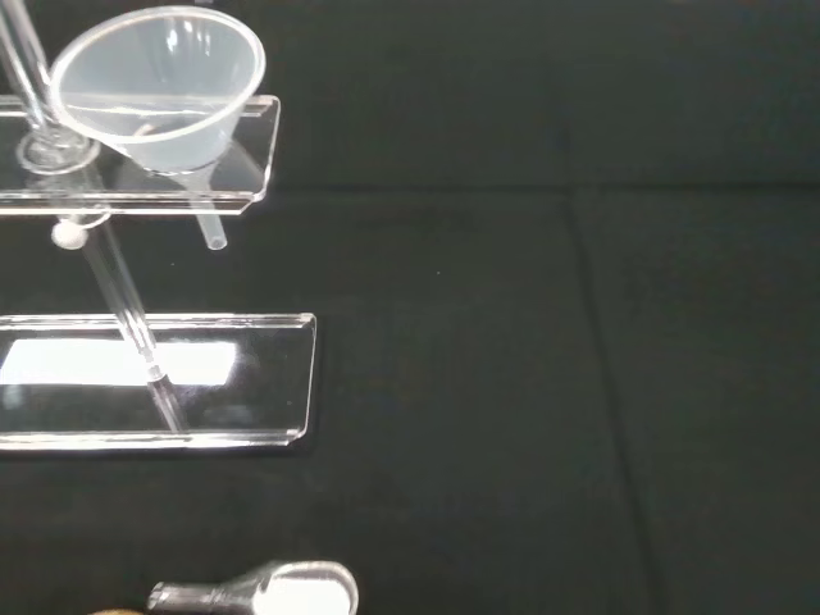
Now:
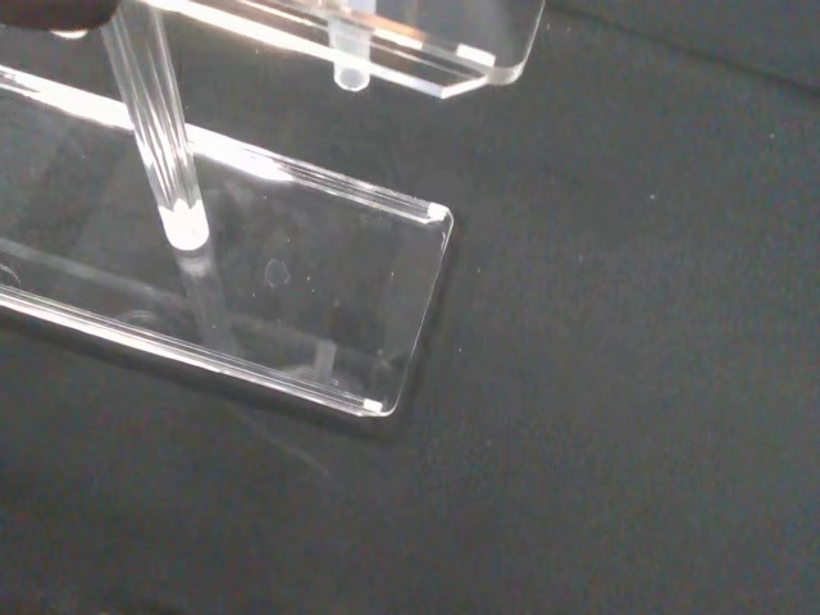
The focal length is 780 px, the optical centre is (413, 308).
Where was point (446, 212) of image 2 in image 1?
[311, 315]
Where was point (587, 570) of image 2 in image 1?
[448, 485]
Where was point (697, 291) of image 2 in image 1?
[480, 315]
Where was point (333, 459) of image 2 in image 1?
[275, 470]
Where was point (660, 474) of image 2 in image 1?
[481, 420]
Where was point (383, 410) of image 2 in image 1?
[299, 432]
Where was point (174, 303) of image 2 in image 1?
[154, 413]
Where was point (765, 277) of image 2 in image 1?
[520, 296]
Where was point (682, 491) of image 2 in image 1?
[497, 426]
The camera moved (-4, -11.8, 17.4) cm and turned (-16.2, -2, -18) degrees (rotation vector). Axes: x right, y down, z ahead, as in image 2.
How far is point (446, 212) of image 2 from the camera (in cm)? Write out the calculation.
Match in image 1: (311, 315)
Lens distortion: small
With the camera's turn undone = (311, 315) rotated by (16.2, 2, 18) degrees = (373, 64)
Parallax in y = 64 - 212 = -148 px
Pixels from centre = 64 - 308 = -244 px
Depth = (focal length * move down - pixels from centre * move ahead) / parallax = (780 * (-11.8) - (-244) * 17.4) / (-148) = (-9204 - (-4245.6)) / (-148) = -4958.4 / (-148) = 33.5 cm
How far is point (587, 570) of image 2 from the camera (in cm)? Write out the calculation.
Match in image 1: (448, 485)
Lens distortion: small
With the camera's turn undone = (448, 485) rotated by (16.2, 2, 18) degrees = (453, 271)
Parallax in y = 271 - 570 = -299 px
Pixels from centre = 271 - 308 = -37 px
Depth = (focal length * move down - pixels from centre * move ahead) / parallax = (780 * (-11.8) - (-37) * 17.4) / (-299) = (-9204 - (-643.8)) / (-299) = -8560.2 / (-299) = 28.6 cm
